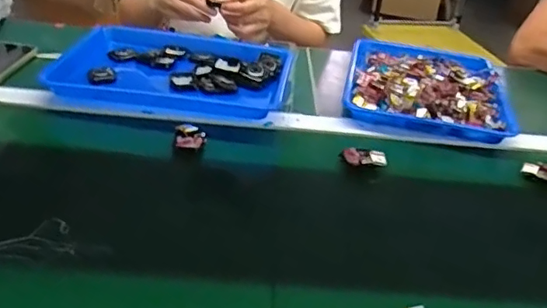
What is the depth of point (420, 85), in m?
0.88
